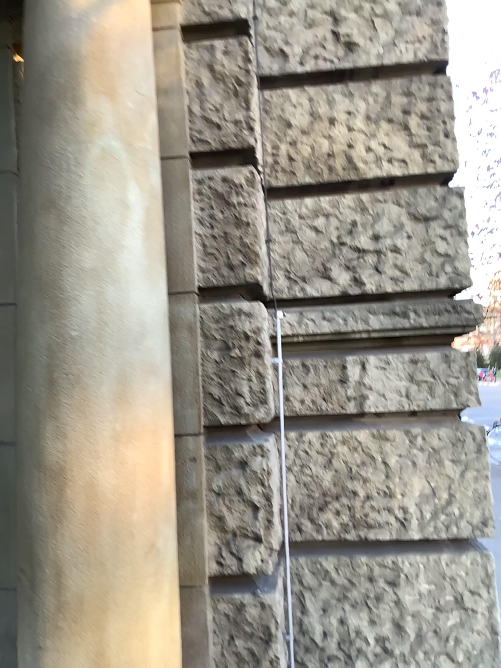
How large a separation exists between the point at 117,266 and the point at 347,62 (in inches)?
65.4

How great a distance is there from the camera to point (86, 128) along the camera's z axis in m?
1.44

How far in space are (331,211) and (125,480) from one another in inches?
60.3

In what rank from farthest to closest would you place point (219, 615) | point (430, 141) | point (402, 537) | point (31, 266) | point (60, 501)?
point (430, 141)
point (402, 537)
point (219, 615)
point (31, 266)
point (60, 501)

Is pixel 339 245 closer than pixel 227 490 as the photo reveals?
No

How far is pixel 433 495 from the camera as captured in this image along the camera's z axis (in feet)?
7.38

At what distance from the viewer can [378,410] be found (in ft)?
7.65

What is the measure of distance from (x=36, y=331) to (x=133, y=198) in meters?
0.43

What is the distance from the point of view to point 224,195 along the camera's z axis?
206 cm

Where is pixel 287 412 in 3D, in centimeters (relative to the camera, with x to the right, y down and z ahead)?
(16, 36, 236)

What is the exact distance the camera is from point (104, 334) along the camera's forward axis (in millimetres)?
1393

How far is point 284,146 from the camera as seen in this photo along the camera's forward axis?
2.46 metres

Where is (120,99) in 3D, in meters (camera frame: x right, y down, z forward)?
(-0.35, -0.61, 1.50)

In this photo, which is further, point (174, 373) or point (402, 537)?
point (402, 537)

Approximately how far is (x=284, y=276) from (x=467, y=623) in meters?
1.58

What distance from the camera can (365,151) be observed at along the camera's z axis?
2432mm

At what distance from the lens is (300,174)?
2.46m

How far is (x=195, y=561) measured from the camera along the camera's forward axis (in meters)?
1.91

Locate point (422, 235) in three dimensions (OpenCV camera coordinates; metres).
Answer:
(0.74, -0.39, 2.38)

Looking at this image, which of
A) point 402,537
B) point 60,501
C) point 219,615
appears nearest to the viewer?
point 60,501

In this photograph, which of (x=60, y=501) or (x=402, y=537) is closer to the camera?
(x=60, y=501)

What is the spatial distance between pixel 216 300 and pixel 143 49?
2.76 feet

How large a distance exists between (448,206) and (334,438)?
43.5 inches
